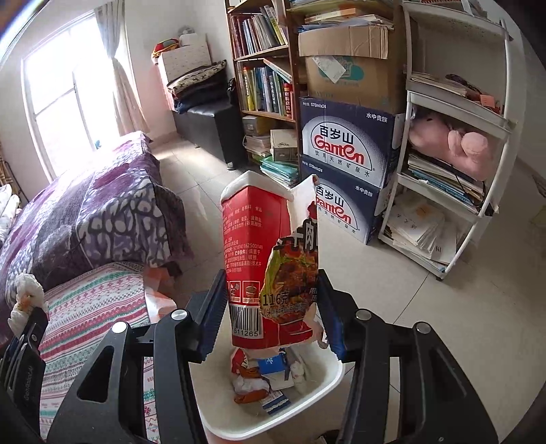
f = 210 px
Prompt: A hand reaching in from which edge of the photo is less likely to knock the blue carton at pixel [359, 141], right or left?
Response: Left.

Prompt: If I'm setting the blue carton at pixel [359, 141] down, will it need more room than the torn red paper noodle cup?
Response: Yes.

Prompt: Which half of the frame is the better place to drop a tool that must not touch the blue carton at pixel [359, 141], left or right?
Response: Left.

